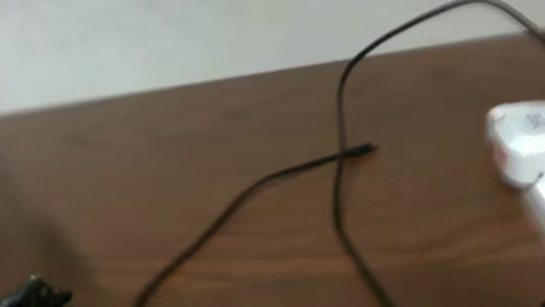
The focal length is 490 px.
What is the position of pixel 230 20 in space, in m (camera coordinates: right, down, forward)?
(-0.050, -0.161, 0.588)

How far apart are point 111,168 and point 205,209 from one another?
0.471 ft

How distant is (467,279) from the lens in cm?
29.3

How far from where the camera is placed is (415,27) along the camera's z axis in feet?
1.879

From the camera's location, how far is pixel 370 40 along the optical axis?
58.5 centimetres

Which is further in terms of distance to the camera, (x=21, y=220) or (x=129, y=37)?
(x=129, y=37)

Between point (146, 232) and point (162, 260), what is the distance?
0.139 ft

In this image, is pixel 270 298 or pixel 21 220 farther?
pixel 21 220

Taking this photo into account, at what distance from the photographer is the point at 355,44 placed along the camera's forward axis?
23.23 inches

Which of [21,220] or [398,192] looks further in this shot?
[21,220]

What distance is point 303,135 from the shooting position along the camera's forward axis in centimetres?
47.4

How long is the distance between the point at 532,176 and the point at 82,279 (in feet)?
1.066

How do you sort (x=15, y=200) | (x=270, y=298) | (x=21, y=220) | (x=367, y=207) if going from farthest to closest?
(x=15, y=200) > (x=21, y=220) > (x=367, y=207) > (x=270, y=298)

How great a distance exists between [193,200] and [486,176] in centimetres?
23.8

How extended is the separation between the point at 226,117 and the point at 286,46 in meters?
0.127

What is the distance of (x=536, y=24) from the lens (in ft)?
1.835

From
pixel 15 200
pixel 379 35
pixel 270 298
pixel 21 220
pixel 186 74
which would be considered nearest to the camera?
pixel 270 298

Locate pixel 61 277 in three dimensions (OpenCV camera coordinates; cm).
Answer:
(-15.9, 9.4, 37.8)

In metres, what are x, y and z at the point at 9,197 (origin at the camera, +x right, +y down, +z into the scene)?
(-0.261, 0.043, 0.498)

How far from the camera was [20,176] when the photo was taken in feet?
1.739

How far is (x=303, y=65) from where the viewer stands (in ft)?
2.003

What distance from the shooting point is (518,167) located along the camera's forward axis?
316 mm

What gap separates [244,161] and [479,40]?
1.073ft
